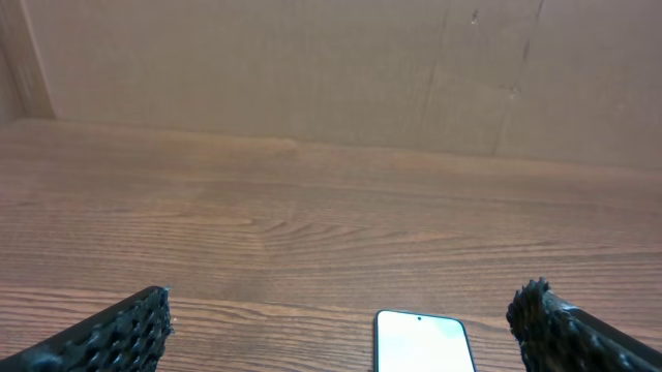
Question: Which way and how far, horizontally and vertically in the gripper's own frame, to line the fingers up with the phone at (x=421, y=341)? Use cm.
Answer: It's 7.3 cm to the right and 15.9 cm down.

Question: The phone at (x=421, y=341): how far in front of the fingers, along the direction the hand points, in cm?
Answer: Around 11.7 cm to go.

